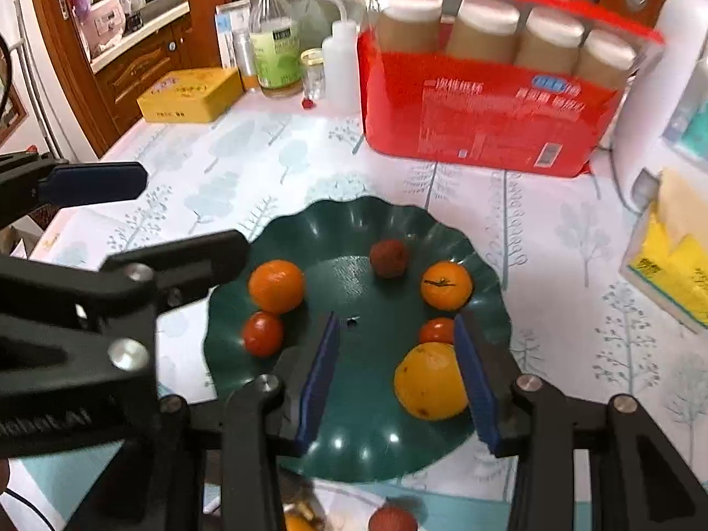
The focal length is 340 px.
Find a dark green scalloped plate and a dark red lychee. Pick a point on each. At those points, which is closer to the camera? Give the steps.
Dark green scalloped plate: pixel (373, 451), depth ~ 19.5 cm
Dark red lychee: pixel (389, 259), depth ~ 27.6 cm
Comparison: 19.5 < 27.6
Closer to the camera: dark green scalloped plate
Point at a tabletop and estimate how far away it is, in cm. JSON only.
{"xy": [586, 249], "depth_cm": 32.0}
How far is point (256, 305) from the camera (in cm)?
26.3
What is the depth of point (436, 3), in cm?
24.0
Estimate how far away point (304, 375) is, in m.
0.076
